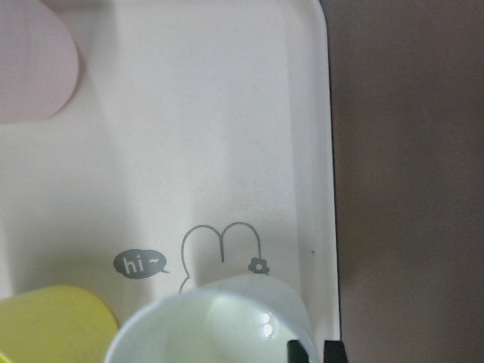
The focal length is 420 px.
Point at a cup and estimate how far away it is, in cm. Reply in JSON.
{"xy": [208, 344], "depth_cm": 21.2}
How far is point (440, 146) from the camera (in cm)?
20.8
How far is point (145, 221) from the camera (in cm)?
21.8
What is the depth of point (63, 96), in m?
0.20
